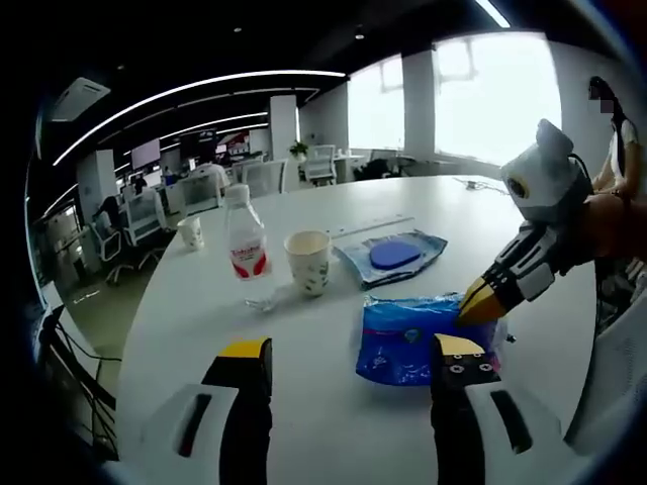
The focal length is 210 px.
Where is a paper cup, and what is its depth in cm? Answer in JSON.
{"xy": [307, 260], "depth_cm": 27.8}
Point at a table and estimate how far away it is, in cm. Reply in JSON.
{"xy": [202, 303], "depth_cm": 29.6}
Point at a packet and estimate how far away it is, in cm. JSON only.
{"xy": [414, 337], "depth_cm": 16.8}
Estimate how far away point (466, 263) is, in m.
0.377
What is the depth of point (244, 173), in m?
1.396
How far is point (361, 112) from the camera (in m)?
3.672
